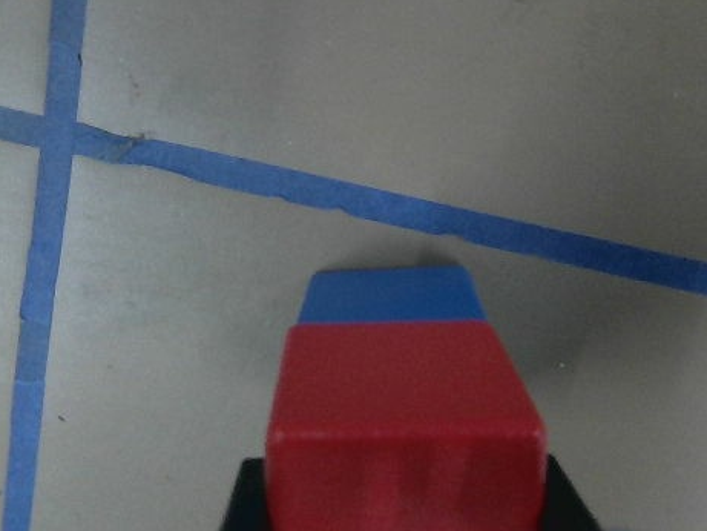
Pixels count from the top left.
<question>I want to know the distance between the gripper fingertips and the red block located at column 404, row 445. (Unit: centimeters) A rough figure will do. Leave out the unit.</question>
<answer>4</answer>
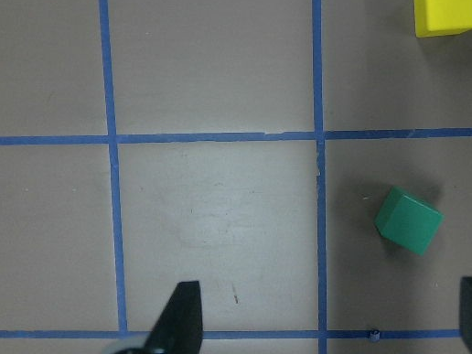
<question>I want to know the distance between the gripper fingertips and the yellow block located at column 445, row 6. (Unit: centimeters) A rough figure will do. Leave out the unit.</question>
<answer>34</answer>
